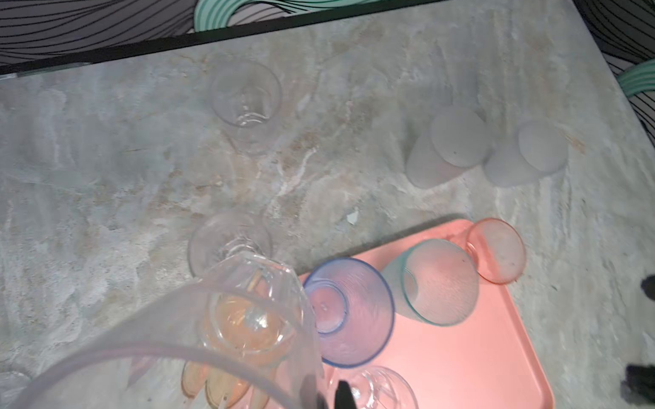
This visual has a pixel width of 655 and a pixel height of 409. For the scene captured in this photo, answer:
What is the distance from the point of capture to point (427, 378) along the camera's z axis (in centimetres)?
35.7

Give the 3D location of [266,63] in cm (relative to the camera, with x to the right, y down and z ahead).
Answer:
(-9.5, -20.2, 45.9)

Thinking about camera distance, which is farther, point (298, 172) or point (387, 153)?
point (387, 153)

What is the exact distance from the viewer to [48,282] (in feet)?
1.080

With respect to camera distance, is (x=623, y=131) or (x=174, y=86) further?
(x=623, y=131)

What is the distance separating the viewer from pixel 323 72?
46.9 cm

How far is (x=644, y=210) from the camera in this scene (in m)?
0.481

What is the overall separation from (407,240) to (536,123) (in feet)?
0.726

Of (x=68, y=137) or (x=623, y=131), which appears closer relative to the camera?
(x=68, y=137)

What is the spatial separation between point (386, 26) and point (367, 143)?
21.4 cm

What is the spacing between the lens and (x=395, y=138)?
1.488 feet

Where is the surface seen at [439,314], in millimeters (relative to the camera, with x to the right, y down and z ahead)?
(106, 98, 267)

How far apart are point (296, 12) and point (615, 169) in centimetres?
59.3

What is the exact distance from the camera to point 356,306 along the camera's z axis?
9.50 inches

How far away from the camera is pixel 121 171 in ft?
1.245

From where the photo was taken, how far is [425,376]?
1.173ft

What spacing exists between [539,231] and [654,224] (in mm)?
210
